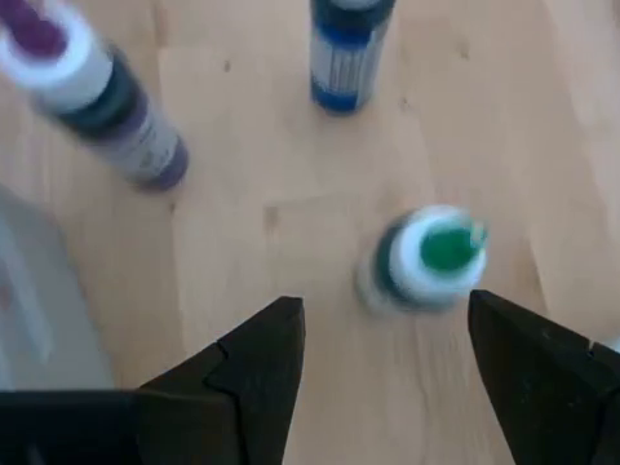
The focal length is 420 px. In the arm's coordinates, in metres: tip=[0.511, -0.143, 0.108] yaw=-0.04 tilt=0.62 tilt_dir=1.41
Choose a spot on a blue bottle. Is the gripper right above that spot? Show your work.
Blue bottle: pixel (350, 21)
Spot straight below the gripper: (353, 323)
Gap right in the image ≈ -0.008 m
Gap up in the image ≈ 0.108 m
Image right, in the arm's axes = (cos(yaw), sin(yaw)) = (cos(-0.04), sin(-0.04)) = (0.999, -0.040)
Image up, in the arm's axes = (-sin(yaw), cos(yaw)) = (0.040, 0.999)
Move = gap right × image right + gap up × image up = -0.008 × (0.999, -0.040) + 0.108 × (0.040, 0.999) = (-0.004, 0.108) m
Target = tip + move = (0.511, -0.143) + (-0.004, 0.108) = (0.507, -0.035) m
Distance to move = √((-0.004)² + 0.108²) = 0.108 m
Lined up (within 0.02 m)? 0.108 ≥ 0.02, so no
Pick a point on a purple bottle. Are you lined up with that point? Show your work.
Purple bottle: pixel (71, 71)
Spot straight below the gripper: (353, 323)
Gap right in the image ≈ -0.095 m
Gap up in the image ≈ 0.069 m
Image right, in the arm's axes = (cos(yaw), sin(yaw)) = (cos(-0.04), sin(-0.04)) = (0.999, -0.040)
Image up, in the arm's axes = (-sin(yaw), cos(yaw)) = (0.040, 0.999)
Move = gap right × image right + gap up × image up = -0.095 × (0.999, -0.040) + 0.069 × (0.040, 0.999) = (-0.092, 0.073) m
Target = tip + move = (0.511, -0.143) + (-0.092, 0.073) = (0.419, -0.070) m
Distance to move = √((-0.092)² + 0.073²) = 0.117 m
Lined up (within 0.02 m)? 0.117 ≥ 0.02, so no
